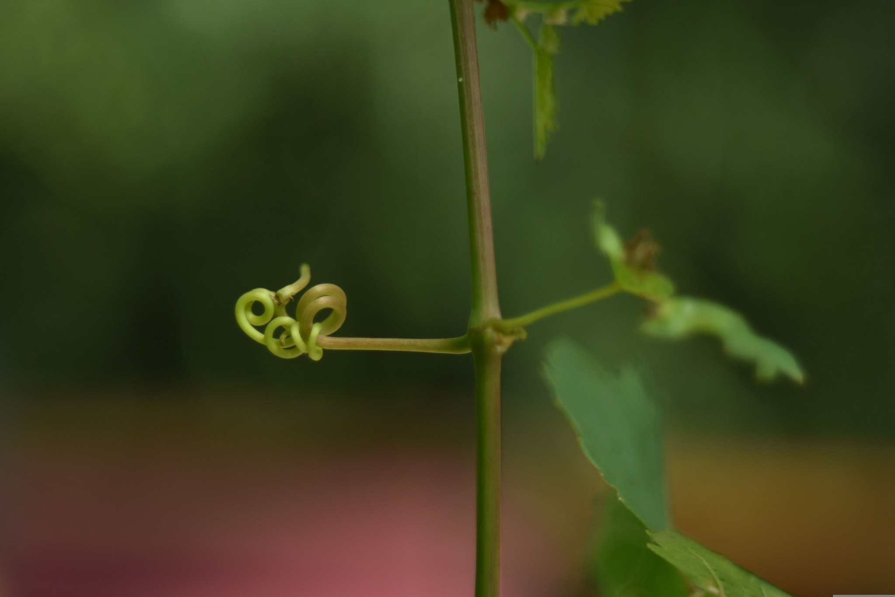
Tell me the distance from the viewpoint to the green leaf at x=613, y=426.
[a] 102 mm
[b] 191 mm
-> [b] 191 mm
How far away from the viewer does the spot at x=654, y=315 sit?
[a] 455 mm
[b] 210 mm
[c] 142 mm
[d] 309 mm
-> [c] 142 mm
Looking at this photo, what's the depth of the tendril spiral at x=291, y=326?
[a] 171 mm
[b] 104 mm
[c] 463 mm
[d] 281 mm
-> [a] 171 mm
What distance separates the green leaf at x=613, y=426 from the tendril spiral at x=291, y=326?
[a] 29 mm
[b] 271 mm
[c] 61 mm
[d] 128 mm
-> [c] 61 mm
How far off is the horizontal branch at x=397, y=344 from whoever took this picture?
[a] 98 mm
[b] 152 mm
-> [b] 152 mm
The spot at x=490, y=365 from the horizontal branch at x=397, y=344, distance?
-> 14 mm
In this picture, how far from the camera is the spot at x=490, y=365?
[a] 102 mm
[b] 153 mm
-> [b] 153 mm
